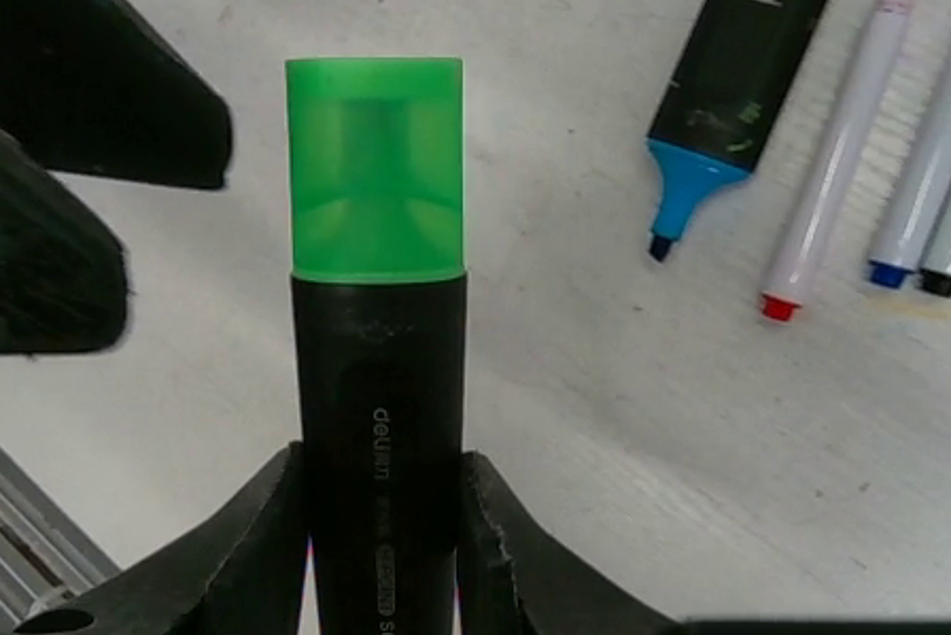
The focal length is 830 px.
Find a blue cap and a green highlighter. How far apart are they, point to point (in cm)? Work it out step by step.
Blue cap: at (890, 277), depth: about 18.8 cm
Green highlighter: at (374, 124), depth: about 12.0 cm
Difference across the image: about 11.4 cm
Depth difference = 18.8 - 12.0 = 6.8 cm
Distance = sqrt(difference across the image^2 + depth difference^2) = sqrt(11.4^2 + 6.8^2) = 13.3 cm
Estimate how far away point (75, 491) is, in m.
0.335
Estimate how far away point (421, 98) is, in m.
0.121
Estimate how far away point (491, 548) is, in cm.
9.9
